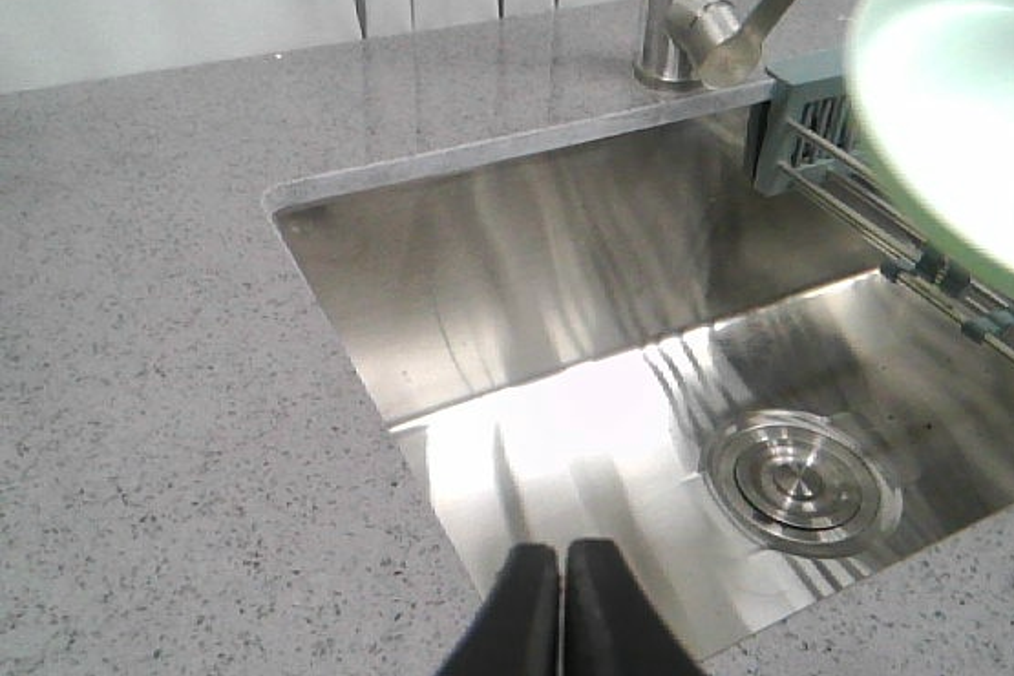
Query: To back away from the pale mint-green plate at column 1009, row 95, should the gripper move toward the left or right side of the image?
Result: left
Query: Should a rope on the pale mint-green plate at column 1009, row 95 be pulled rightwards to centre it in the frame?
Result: no
